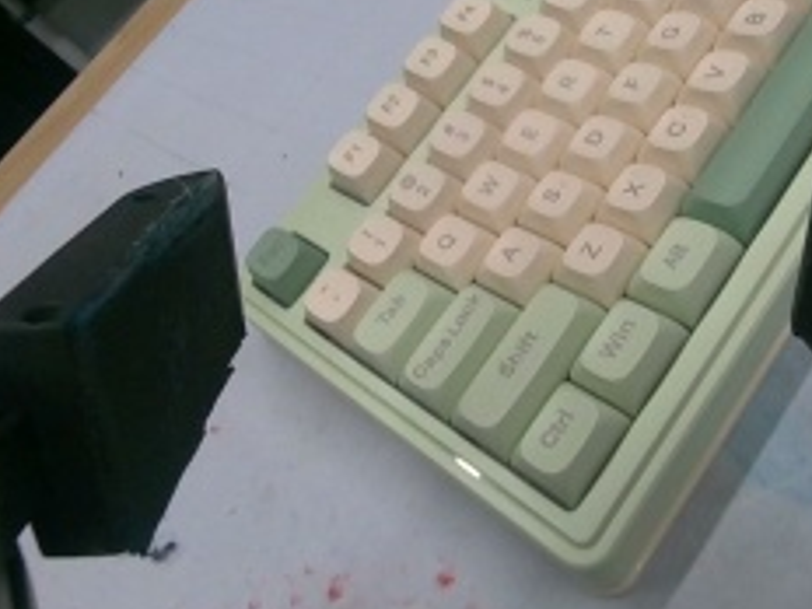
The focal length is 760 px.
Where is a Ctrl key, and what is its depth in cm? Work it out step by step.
Pixel: (565, 449)
Edges: (540, 486), (599, 399)
Apparent size = sqrt((599 - 540)^2 + (486 - 399)^2) = 105 px
Physical size: about 2.2 cm
Distance = focal length * physical size / apparent size = 760 * 2.2 / 105 = 15.9 cm
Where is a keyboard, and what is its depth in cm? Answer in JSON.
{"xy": [523, 267], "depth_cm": 18.5}
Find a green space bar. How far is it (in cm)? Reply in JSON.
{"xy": [740, 187], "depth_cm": 17.2}
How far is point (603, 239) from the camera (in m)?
0.179
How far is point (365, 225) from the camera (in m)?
0.210
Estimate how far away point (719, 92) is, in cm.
18.6
